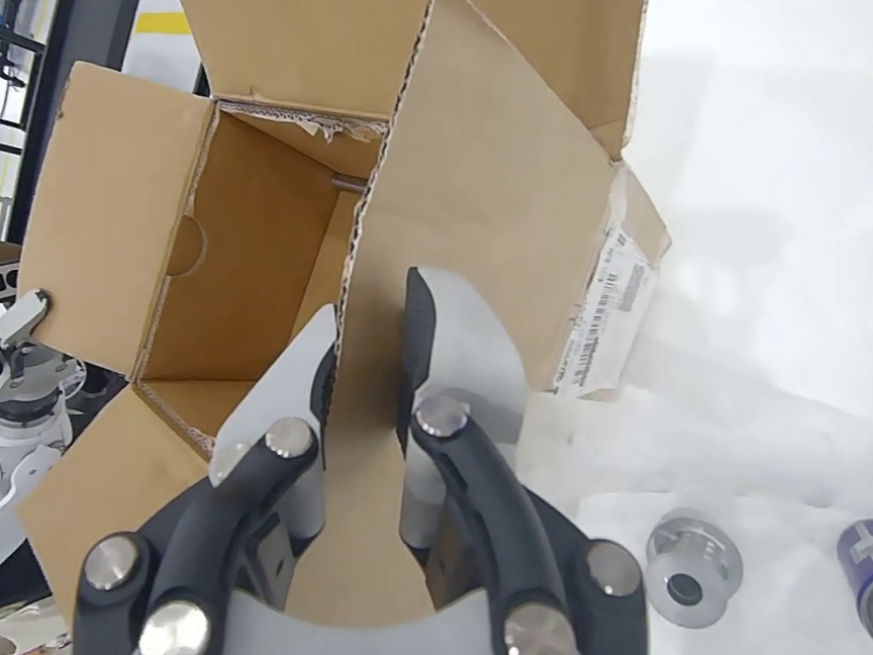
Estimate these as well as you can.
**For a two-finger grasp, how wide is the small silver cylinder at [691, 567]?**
2.6 in

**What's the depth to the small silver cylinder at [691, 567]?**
11.6 in

